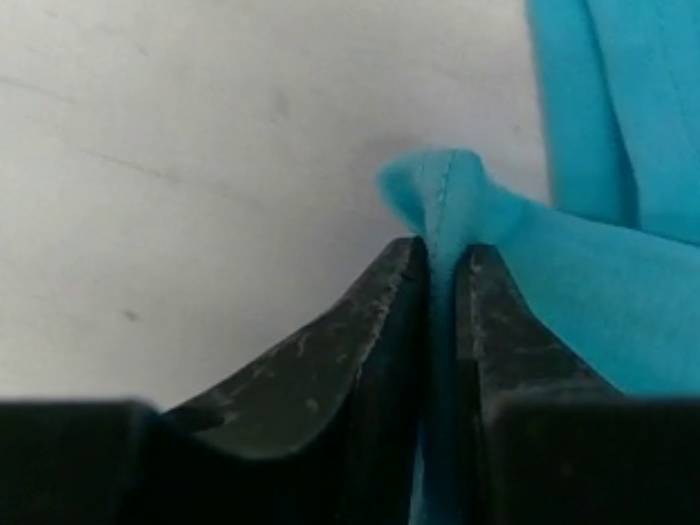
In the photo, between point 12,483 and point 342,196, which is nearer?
point 12,483

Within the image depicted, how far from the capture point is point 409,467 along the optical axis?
135 mm

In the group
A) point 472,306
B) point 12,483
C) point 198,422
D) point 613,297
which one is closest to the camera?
point 12,483

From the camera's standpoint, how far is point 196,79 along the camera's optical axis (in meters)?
0.177

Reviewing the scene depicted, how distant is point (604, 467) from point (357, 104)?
0.142 metres

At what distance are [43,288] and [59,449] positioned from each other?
16.1 centimetres

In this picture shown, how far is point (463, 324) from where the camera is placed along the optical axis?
11.6 centimetres

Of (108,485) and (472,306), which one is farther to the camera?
(472,306)

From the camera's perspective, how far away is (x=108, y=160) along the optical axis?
0.183m

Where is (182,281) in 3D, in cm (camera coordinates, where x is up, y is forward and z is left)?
(-0.3, 18.3, 3.3)

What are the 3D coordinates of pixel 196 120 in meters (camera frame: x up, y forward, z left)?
(0.028, 0.178, 0.030)

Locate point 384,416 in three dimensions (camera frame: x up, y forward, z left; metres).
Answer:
(-0.018, 0.110, -0.005)

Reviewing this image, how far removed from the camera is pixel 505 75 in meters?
0.162

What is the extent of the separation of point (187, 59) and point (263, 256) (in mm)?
42

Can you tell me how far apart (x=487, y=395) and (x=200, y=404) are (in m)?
0.027

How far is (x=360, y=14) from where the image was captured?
0.548ft

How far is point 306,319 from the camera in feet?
0.585

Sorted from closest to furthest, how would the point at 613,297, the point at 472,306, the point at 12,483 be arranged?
the point at 12,483 → the point at 472,306 → the point at 613,297

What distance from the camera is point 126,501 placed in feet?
0.142

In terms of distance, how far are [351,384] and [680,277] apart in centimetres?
8.2

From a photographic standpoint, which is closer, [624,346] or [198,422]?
[198,422]

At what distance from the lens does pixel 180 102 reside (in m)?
0.178
